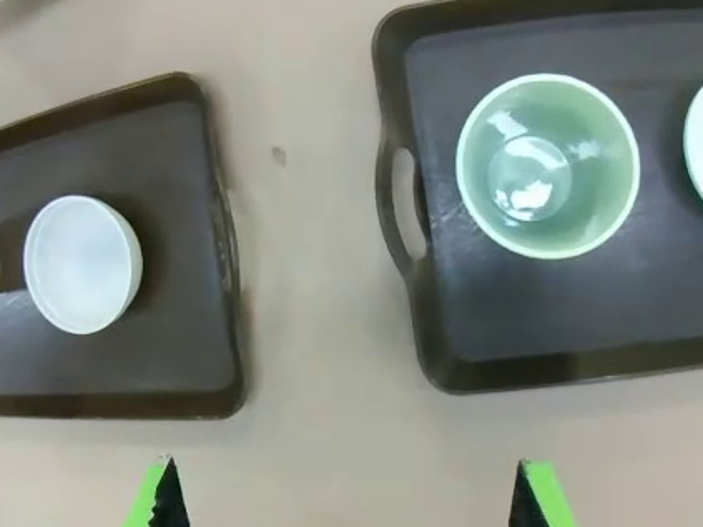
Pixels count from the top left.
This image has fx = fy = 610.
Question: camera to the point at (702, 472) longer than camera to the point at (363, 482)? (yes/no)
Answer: No

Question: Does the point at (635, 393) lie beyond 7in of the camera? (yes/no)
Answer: Yes

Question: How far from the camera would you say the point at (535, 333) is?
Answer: ~17.3in

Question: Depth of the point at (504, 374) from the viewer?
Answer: ~17.3in

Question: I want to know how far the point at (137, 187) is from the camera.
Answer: ~20.5in

